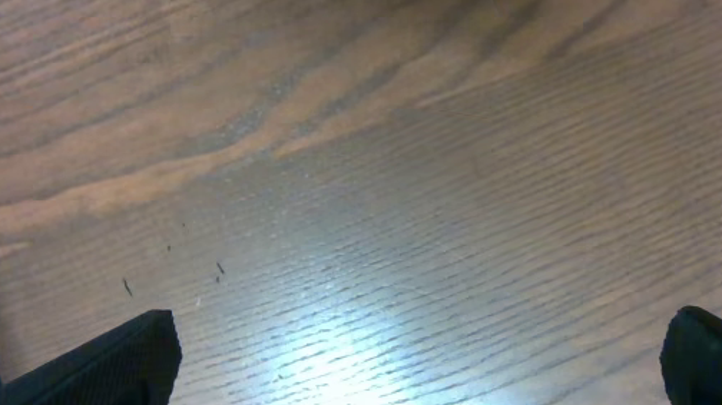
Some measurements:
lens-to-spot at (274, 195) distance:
23.7 cm
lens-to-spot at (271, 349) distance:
24.8 cm
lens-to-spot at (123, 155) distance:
24.4 cm
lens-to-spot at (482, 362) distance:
23.5 cm
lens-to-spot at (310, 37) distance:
22.5 cm
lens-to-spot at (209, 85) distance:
23.4 cm
